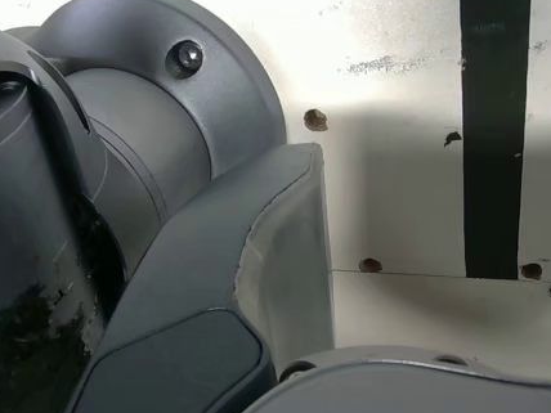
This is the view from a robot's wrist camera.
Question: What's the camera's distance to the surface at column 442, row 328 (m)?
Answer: approximately 0.224 metres

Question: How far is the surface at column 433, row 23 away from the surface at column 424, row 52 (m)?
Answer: approximately 0.009 metres

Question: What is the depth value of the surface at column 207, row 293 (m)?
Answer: approximately 0.079 metres

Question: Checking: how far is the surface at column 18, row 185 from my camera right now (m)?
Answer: approximately 0.098 metres

